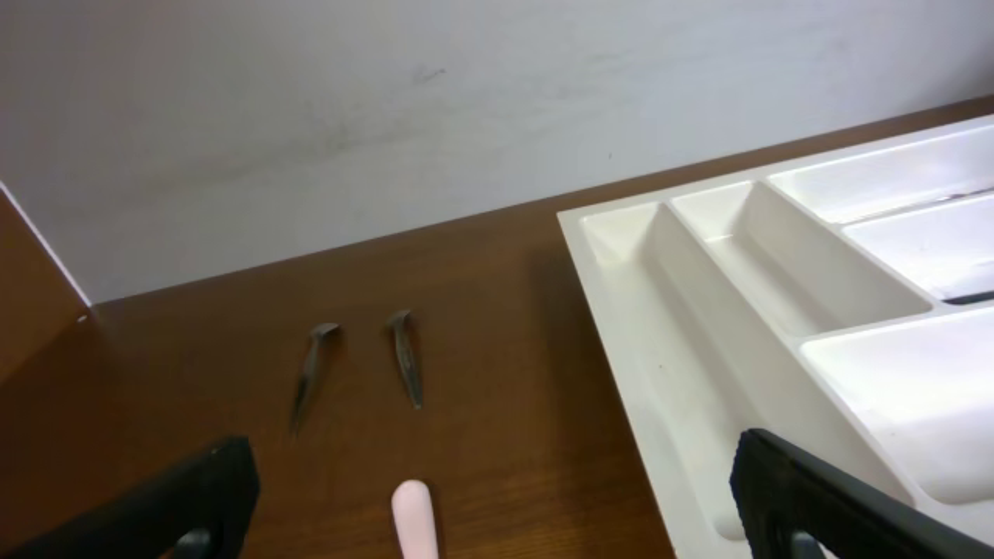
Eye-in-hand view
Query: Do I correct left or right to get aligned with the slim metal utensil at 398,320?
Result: Left
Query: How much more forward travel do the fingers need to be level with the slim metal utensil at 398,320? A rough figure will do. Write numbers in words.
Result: Three hundred eighteen millimetres
